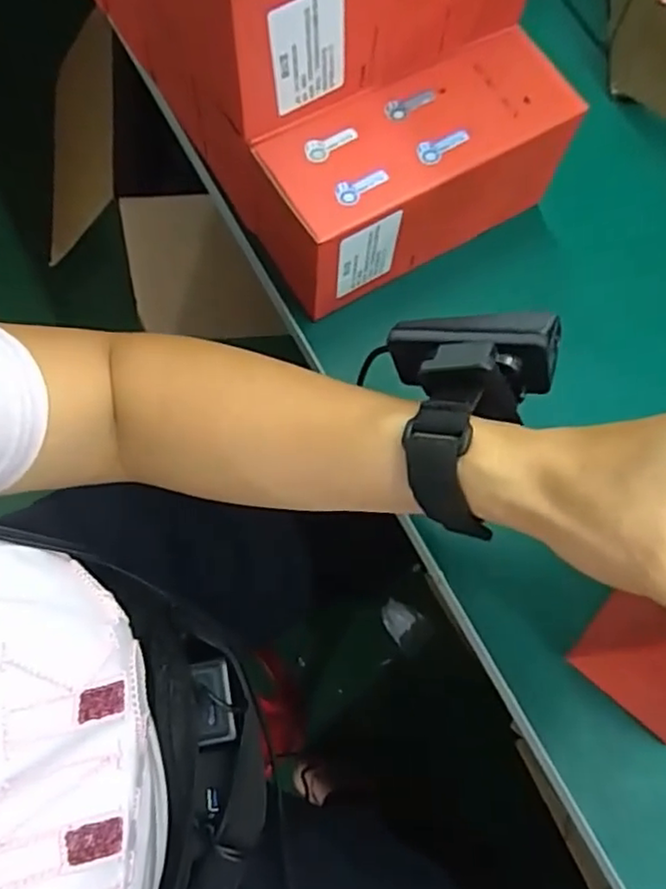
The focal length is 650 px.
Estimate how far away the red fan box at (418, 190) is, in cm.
41.3
